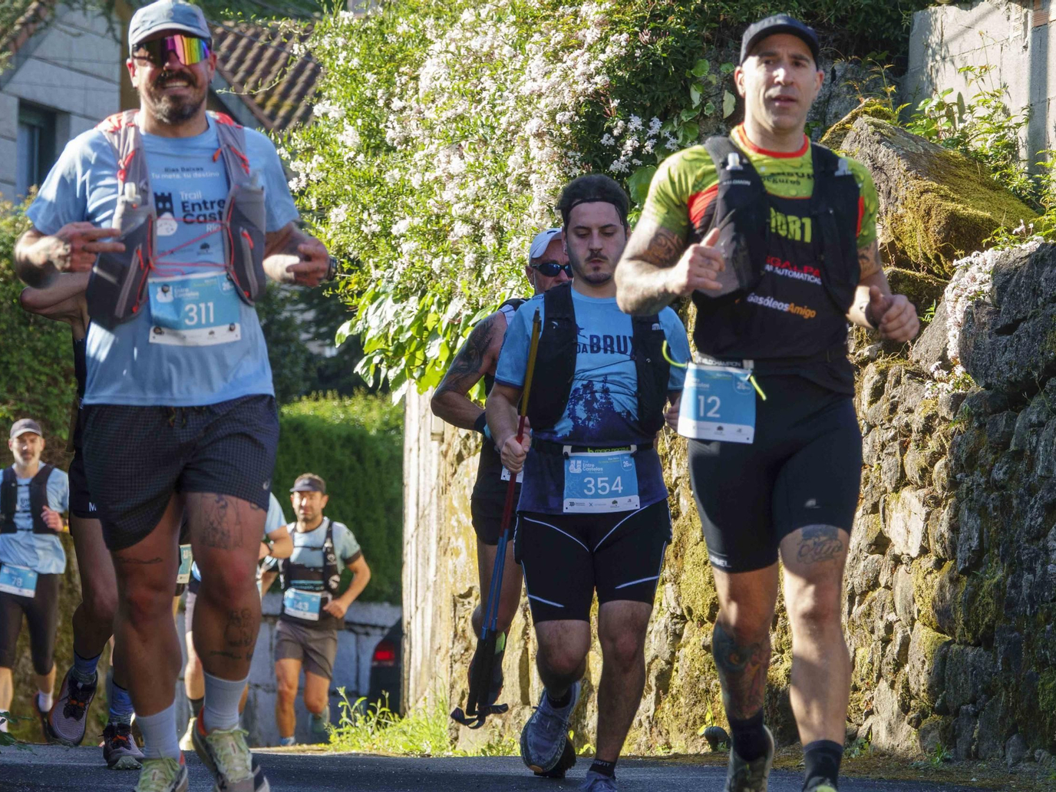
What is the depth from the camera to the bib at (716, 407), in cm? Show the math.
Edges: (722, 362), (722, 441)
Real span parallel to the image plane ~ 16.7 cm
Span in the image = 441 - 362 = 79 px
Focal length ~ 8070 px
Distance = focal length * real span / span in the image = 8070 * 16.7 / 79 = 1705.9 cm
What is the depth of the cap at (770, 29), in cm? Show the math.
Edges: (741, 42), (817, 36)
Real span parallel to the image plane ~ 16.5 cm
Span in the image = sqrt((817 - 741)**2 + (42 - 36)**2) = 76 px
Distance = focal length * real span / span in the image = 8070 * 16.5 / 76 = 1752.0 cm
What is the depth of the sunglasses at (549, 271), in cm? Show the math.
Edges: (530, 266), (572, 269)
Real span parallel to the image plane ~ 12.4 cm
Span in the image = sqrt((572 - 530)**2 + (269 - 266)**2) = 42 px
Distance = focal length * real span / span in the image = 8070 * 12.4 / 42 = 2382.6 cm
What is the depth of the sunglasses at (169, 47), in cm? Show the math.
Edges: (132, 52), (210, 49)
Real span parallel to the image plane ~ 17.0 cm
Span in the image = sqrt((210 - 132)**2 + (52 - 49)**2) = 78 px
Distance = focal length * real span / span in the image = 8070 * 17.0 / 78 = 1758.8 cm
